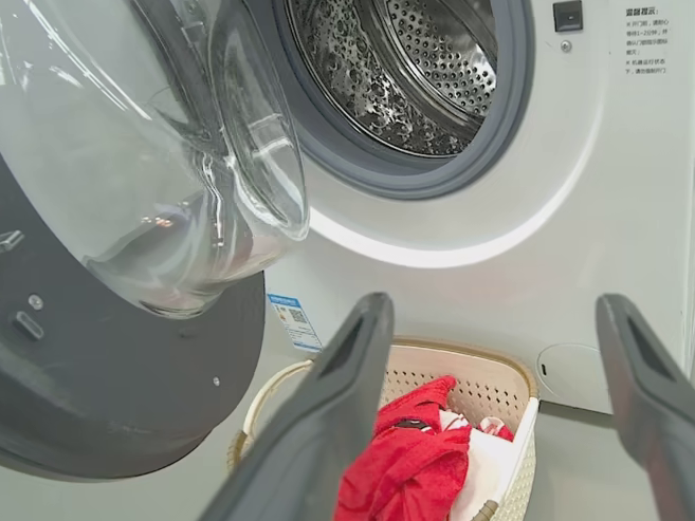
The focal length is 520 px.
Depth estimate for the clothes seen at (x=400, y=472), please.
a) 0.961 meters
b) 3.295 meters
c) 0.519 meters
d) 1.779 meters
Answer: c
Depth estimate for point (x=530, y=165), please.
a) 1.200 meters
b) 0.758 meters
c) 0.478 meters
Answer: c
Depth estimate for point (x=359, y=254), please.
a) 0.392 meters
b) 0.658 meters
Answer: b
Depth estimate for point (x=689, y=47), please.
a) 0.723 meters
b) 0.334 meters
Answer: b
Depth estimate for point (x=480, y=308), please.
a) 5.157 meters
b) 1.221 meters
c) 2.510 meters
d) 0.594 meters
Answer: d
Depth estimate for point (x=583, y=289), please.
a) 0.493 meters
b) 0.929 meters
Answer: a
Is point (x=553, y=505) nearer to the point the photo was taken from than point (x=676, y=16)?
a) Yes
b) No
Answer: b
